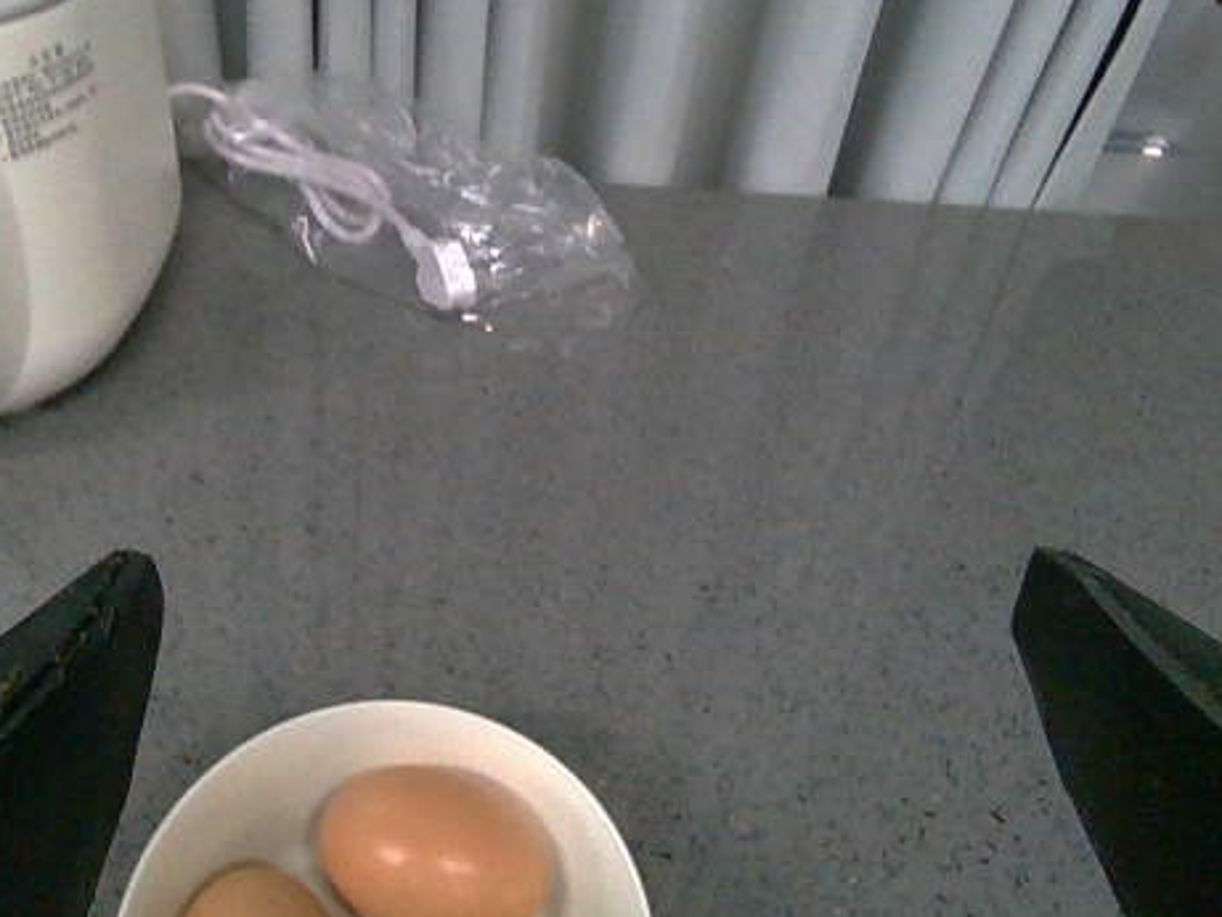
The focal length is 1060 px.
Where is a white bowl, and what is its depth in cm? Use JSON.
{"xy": [253, 807], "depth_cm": 25.6}
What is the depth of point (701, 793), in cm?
31.1
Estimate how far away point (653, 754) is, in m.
0.320
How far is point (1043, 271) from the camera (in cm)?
59.0
